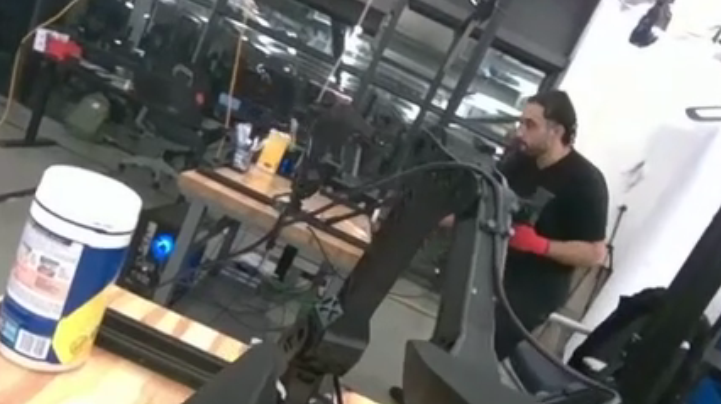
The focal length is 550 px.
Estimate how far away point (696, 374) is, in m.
2.379
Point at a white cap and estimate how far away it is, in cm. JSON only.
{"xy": [87, 198], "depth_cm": 57.1}
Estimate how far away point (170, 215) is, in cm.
258.3
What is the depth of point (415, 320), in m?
4.200
